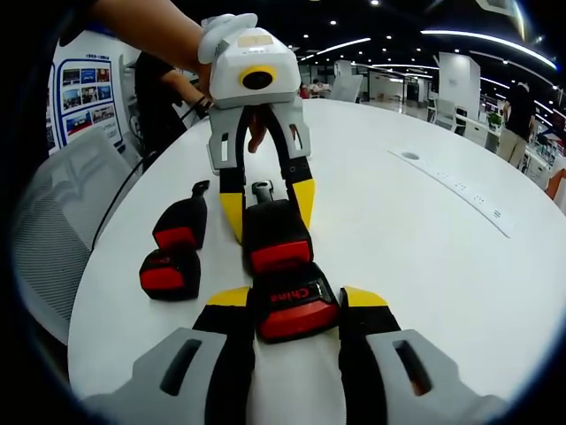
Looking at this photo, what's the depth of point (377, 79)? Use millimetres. 4481mm
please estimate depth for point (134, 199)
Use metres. 0.281m
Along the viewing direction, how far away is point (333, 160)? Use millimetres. 317mm
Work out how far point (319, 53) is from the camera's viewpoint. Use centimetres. 445.6cm
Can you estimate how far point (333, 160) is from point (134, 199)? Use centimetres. 39.4cm
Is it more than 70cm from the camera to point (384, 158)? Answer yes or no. no
